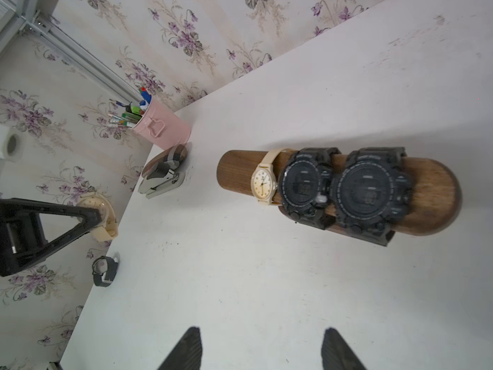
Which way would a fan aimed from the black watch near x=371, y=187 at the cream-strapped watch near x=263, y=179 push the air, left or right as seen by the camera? left
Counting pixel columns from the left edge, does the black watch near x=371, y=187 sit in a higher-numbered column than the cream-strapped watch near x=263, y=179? yes
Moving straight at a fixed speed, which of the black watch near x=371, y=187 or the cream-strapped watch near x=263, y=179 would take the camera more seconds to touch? the cream-strapped watch
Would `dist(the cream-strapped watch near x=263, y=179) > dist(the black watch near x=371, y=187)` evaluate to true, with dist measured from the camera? yes
